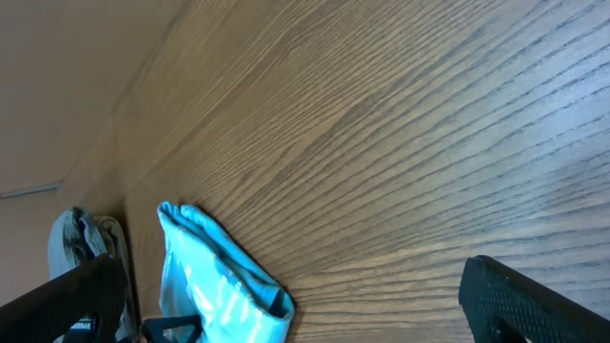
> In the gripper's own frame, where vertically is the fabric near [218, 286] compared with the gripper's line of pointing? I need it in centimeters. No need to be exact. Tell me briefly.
Should be 24 centimetres down.
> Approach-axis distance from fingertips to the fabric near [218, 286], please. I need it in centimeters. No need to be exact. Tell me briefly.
Approx. 22 centimetres.
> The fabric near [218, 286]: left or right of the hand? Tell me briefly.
Easy: left.
